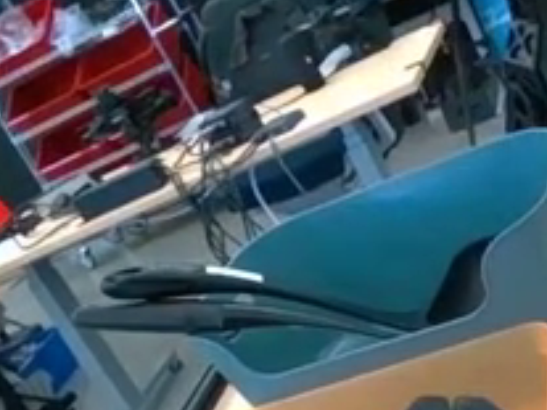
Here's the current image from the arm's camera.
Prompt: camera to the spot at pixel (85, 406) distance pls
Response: 331.7 cm

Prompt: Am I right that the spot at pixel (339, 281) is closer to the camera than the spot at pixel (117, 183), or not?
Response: yes

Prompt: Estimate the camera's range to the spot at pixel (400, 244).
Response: 66.1 cm

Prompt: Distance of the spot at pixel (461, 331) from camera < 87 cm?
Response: yes

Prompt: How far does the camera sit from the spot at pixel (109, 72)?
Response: 478.4 cm

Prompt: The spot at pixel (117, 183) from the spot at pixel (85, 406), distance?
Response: 129.1 cm

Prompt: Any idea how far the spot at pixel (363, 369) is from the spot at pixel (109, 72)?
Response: 443.1 cm

